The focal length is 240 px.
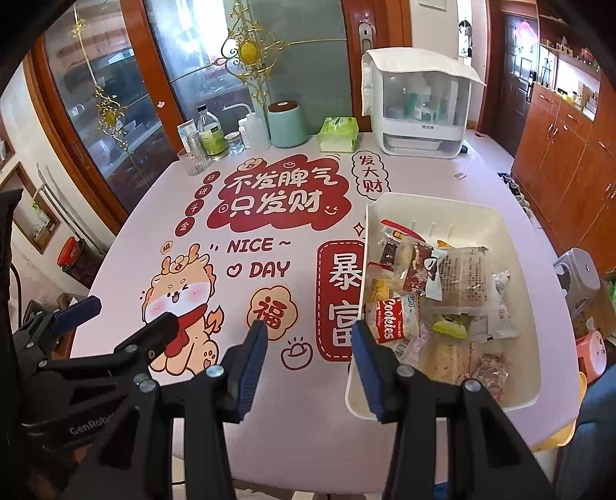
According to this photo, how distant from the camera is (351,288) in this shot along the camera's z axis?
359 mm

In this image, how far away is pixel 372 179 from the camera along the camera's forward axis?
20.13 inches

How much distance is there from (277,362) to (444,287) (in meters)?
0.25

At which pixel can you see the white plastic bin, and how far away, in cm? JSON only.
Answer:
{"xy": [454, 215], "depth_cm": 34.0}

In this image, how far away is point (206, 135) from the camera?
2.011 feet

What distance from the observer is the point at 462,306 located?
245 mm

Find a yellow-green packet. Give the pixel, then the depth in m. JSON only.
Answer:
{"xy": [448, 325], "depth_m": 0.253}

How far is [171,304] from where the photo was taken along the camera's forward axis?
38.8 cm

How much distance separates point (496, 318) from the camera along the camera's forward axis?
9.13 inches

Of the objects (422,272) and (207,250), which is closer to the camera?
(422,272)

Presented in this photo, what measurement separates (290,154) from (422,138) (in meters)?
0.38

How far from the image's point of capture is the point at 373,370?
0.08m

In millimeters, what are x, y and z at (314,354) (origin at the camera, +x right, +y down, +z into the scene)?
(8, 123, 309)

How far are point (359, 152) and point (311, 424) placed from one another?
632 millimetres

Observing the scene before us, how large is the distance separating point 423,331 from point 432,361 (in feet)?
0.14

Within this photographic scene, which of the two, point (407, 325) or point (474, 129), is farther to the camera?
point (474, 129)

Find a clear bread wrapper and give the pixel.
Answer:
(464, 278)

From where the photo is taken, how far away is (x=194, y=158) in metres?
0.66

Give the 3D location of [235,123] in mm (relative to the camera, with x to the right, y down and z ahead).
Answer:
(-256, -492, 685)

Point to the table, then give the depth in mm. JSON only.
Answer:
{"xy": [292, 415], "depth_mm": 262}

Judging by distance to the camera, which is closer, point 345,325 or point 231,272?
point 345,325
